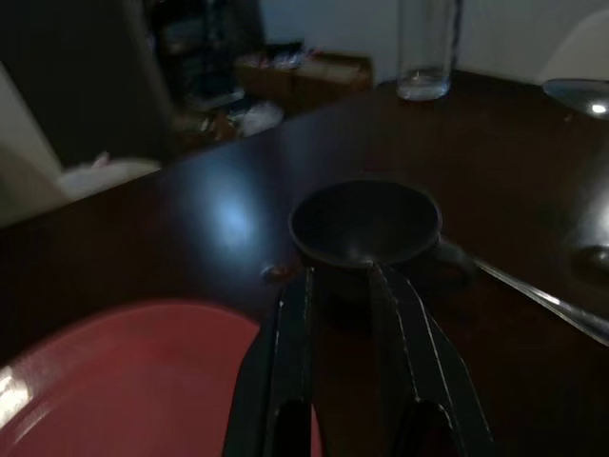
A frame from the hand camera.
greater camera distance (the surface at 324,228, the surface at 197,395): The surface at 324,228.
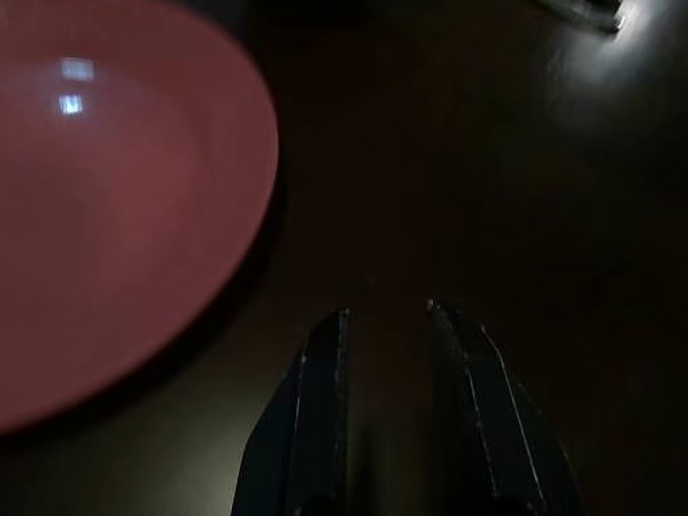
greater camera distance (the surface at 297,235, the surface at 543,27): The surface at 543,27.
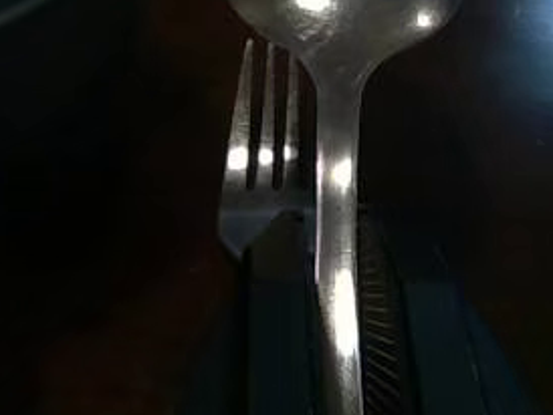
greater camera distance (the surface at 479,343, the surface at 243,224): The surface at 243,224.
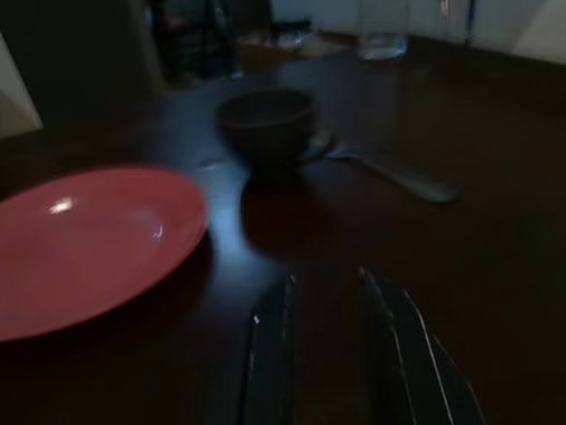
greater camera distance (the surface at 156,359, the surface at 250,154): The surface at 250,154.
